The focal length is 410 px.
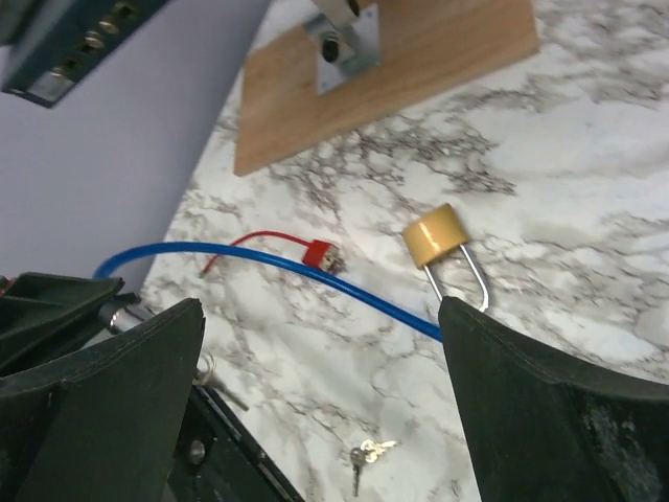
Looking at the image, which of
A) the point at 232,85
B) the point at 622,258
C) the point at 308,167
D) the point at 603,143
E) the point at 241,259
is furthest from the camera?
the point at 232,85

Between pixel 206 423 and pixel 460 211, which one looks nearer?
pixel 460 211

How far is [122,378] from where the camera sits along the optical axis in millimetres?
92

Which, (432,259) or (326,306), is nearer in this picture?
(432,259)

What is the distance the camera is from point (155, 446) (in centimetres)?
10.8

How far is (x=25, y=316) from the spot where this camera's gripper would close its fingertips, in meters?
0.253

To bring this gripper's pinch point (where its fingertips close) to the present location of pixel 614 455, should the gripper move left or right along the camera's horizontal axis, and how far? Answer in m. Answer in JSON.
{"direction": "right", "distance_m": 0.045}

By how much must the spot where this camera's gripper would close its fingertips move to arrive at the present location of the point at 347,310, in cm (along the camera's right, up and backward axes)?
(1.8, -4.4, -31.1)

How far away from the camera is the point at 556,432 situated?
0.070 meters

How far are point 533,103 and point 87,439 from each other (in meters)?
0.426

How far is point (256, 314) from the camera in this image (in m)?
0.550

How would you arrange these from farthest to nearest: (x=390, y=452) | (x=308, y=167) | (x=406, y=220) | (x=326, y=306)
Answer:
1. (x=308, y=167)
2. (x=326, y=306)
3. (x=406, y=220)
4. (x=390, y=452)

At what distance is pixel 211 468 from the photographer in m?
0.529

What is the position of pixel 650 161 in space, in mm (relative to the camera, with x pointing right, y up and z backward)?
(245, 72, -317)

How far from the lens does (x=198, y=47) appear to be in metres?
0.712

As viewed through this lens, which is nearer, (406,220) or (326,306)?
(406,220)

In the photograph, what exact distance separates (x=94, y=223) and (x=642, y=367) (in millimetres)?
774

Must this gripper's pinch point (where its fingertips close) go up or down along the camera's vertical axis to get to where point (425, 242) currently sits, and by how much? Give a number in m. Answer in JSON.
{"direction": "up", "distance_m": 0.031}

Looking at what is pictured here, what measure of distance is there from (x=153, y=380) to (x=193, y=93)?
738 mm

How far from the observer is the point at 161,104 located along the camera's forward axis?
0.706 m

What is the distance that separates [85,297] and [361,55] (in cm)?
42.3

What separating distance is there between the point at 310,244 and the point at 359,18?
1.015 feet

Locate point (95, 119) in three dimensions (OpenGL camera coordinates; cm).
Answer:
(-38.7, 21.4, -65.0)

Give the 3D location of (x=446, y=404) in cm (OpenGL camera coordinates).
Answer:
(9.9, -13.6, -36.8)

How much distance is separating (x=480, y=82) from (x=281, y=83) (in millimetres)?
312

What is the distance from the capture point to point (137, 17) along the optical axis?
29.5cm

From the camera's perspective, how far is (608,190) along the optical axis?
33.0 cm
